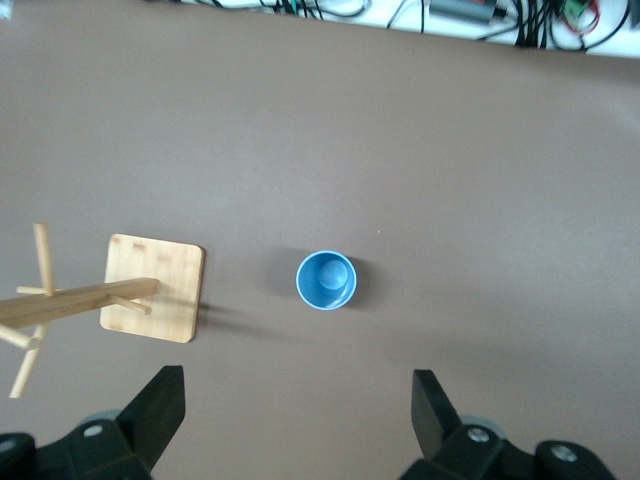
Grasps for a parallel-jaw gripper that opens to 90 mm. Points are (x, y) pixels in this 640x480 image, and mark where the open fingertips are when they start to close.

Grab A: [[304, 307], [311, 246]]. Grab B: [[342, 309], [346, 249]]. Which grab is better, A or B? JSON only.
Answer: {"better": "B", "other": "slips"}

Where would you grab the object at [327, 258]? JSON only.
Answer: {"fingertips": [[296, 269], [347, 304]]}

